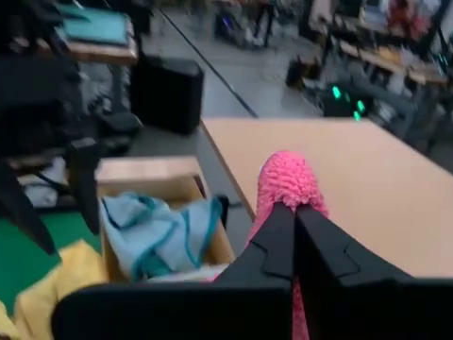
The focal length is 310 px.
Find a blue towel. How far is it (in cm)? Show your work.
Pixel: (161, 231)
Endpoints: (107, 237), (211, 237)
Span in pixels = 211 − 107 = 104 px
Actual span ≈ 16.8 cm
Depth = focal length × actual span / span in pixels = 310 × 16.8 / 104 = 50.1 cm
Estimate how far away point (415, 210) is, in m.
0.817
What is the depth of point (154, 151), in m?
2.439
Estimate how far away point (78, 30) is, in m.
1.730
